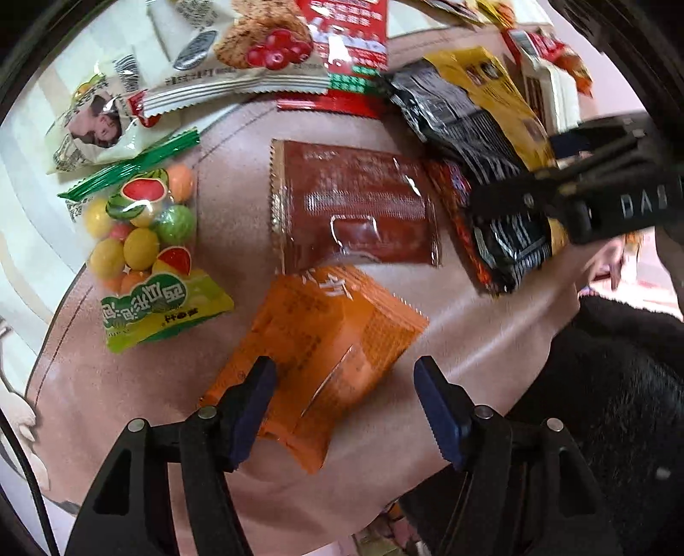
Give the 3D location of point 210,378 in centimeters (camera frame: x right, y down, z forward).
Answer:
(-6.3, 4.1, 10.6)

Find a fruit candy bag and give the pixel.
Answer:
[141, 240]

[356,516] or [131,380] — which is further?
[356,516]

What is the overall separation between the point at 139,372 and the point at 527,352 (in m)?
0.24

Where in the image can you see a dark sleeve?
[619, 384]

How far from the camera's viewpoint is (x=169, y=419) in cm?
10.2

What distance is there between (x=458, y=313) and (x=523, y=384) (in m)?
0.11

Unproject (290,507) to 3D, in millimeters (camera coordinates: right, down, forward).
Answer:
(-39, 154, 137)

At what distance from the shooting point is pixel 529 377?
17.0 centimetres

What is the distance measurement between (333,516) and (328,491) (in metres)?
0.05

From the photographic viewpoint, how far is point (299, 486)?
132mm

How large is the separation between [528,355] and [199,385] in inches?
8.44

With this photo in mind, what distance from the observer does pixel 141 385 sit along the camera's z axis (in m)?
0.09

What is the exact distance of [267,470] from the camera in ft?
0.41

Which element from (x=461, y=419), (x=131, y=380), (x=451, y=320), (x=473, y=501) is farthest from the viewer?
(x=451, y=320)

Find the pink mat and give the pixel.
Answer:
[479,338]

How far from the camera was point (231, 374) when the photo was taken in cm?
10.6

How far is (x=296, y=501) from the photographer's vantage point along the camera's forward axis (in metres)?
0.14

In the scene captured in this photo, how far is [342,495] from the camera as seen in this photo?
0.474ft

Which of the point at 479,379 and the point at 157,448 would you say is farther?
the point at 479,379

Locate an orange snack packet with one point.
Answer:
(324, 341)

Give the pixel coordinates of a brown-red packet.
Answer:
(350, 205)
